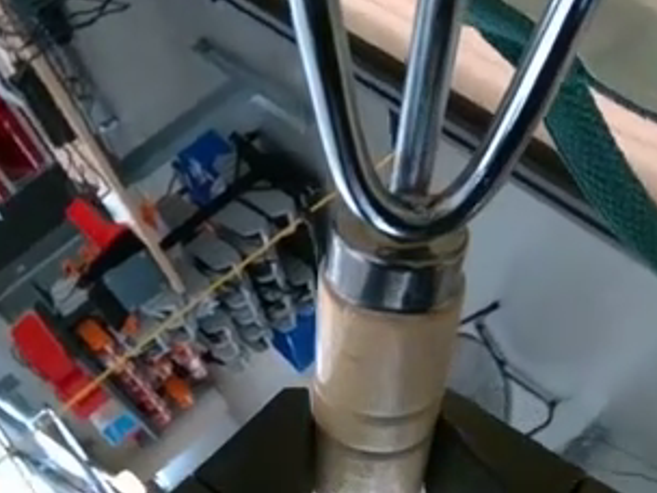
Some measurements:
Tell me how far it is between the surface at (x=346, y=273) and the surface at (x=117, y=72). Tell me briefly. -> Going straight from the surface at (x=346, y=273) to the surface at (x=117, y=72) covers 4.32 m.
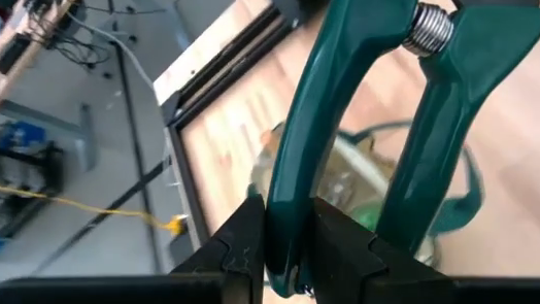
Tell me how far it is between the metal spring near (x=430, y=27) and the pruning shears near (x=433, y=137). Tell me briefly. -> Going straight from the metal spring near (x=430, y=27) to the pruning shears near (x=433, y=137) covers 0.03 m.
